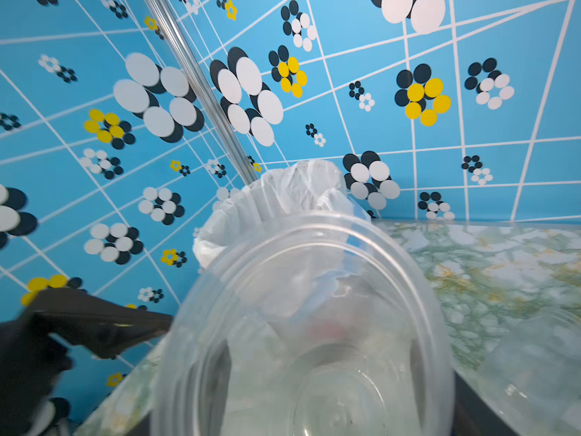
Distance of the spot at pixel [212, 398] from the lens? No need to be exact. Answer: 9 cm
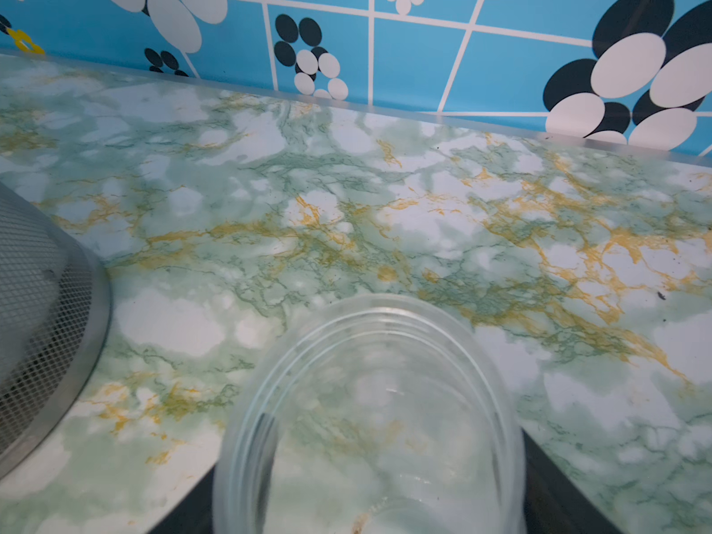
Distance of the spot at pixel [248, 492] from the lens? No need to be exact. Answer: 8 cm
